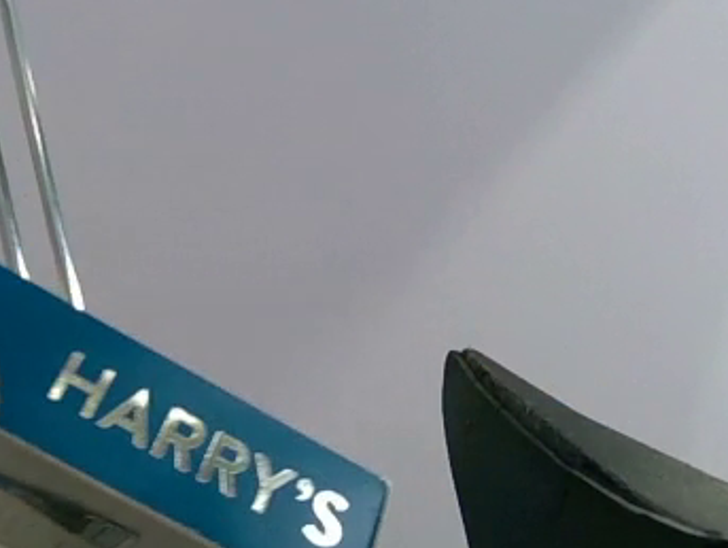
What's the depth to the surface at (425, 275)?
940 millimeters
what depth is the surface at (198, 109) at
960 millimeters
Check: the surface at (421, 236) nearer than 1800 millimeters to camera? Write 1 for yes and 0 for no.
1
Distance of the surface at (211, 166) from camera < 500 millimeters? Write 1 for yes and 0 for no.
0
